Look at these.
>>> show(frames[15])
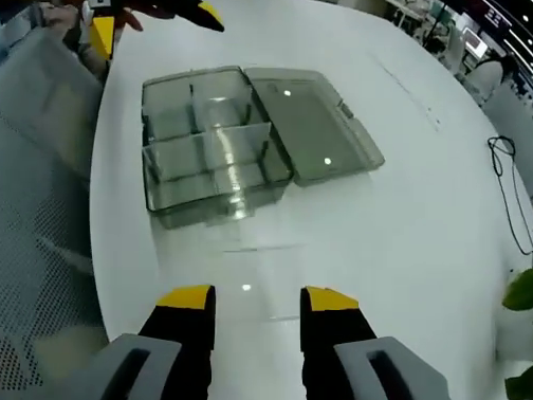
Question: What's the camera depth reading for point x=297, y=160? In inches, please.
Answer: 8.0 inches.

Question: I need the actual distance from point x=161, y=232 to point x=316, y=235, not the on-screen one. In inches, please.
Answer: 5.6 inches.

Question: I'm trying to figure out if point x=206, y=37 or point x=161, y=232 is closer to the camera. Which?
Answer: Point x=161, y=232.

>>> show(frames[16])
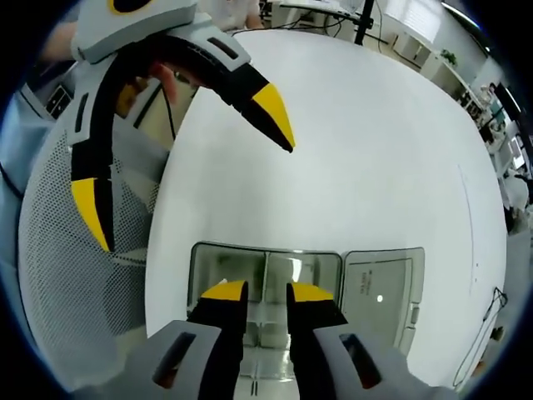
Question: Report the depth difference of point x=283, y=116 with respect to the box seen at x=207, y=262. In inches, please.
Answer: -2.2 inches.

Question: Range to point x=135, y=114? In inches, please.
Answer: 44.8 inches.

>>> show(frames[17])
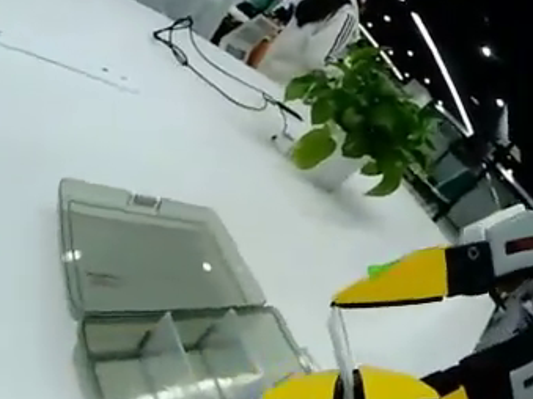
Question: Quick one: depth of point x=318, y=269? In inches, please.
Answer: 17.8 inches.

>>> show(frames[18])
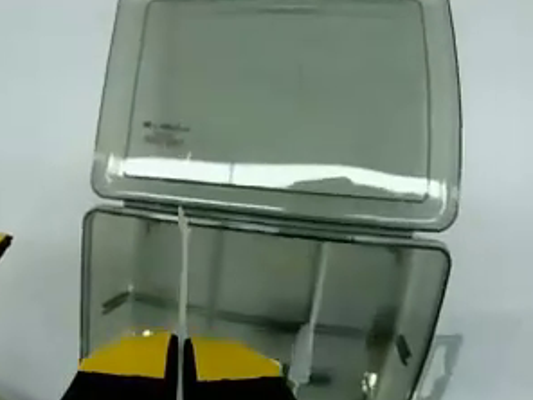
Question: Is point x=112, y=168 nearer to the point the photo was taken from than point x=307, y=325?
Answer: Yes.

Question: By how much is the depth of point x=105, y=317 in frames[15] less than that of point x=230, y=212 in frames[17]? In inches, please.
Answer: 10.7 inches.

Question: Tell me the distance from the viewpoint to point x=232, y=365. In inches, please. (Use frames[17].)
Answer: 9.5 inches.

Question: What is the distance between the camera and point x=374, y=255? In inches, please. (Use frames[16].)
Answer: 5.2 inches.

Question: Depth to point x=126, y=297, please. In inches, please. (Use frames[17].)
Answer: 7.8 inches.

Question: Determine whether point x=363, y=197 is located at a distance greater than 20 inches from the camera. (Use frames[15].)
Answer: No.

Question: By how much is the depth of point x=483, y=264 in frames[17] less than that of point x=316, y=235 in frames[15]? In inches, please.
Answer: 3.7 inches.

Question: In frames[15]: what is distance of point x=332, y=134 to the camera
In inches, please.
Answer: 9.1 inches.

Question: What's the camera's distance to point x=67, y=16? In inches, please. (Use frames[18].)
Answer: 8.0 inches.

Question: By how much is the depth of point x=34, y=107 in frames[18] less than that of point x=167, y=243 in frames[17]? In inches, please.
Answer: 2.2 inches.

